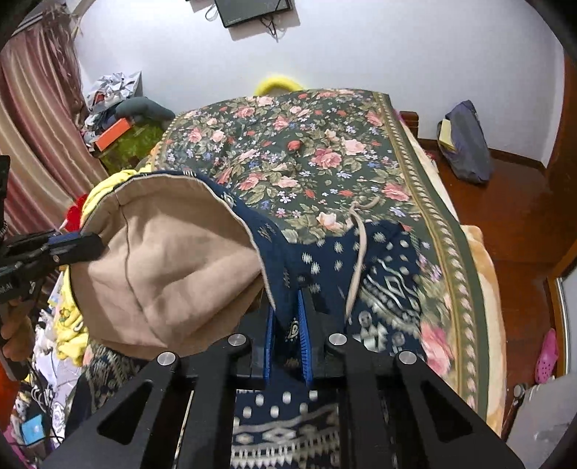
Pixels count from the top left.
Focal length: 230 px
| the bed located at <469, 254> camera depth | 23.2 centimetres |
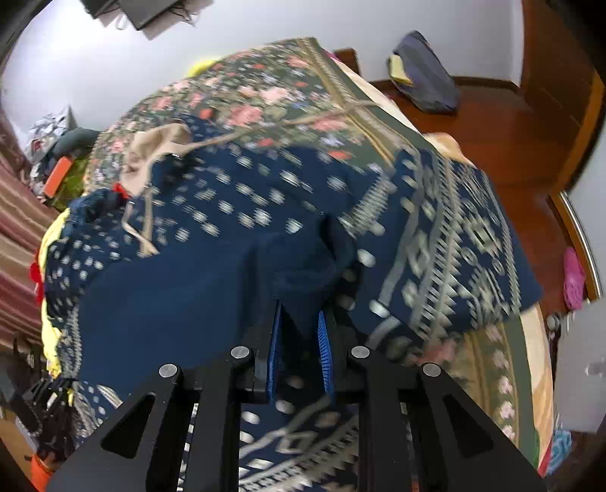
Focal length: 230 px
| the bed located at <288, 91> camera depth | 36.1 centimetres |
